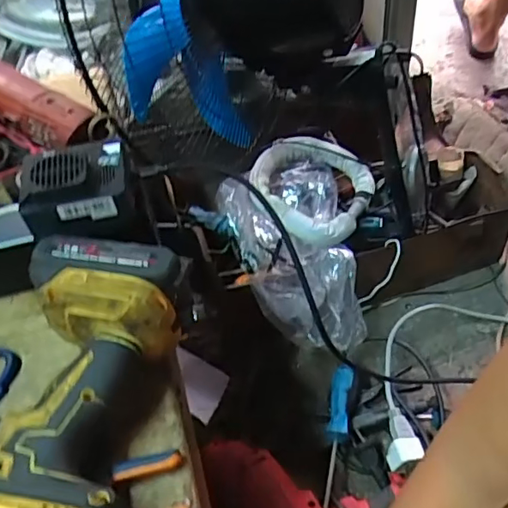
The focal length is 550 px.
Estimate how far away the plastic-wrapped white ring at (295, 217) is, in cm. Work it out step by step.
Endpoints: (271, 144), (356, 229)
Real size ≈ 17.1 cm
Size in pixels = √((356 - 271)² + (229 - 144)²) = 120 px
Depth = focal length · real size / size in pixels = 550 · 17.1 / 120 = 78.4 cm
